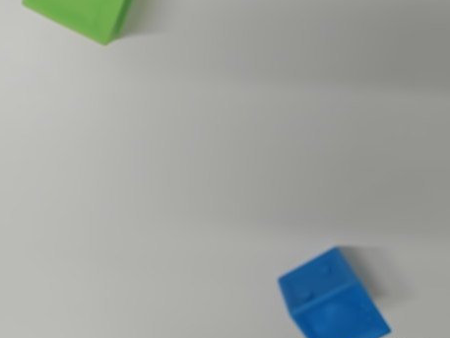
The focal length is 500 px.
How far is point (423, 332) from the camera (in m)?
0.427
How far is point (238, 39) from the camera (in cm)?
34.2
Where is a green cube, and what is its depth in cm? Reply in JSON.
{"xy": [83, 7], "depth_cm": 29.1}
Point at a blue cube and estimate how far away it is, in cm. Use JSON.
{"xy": [332, 303], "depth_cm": 36.3}
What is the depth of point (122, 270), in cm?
41.5
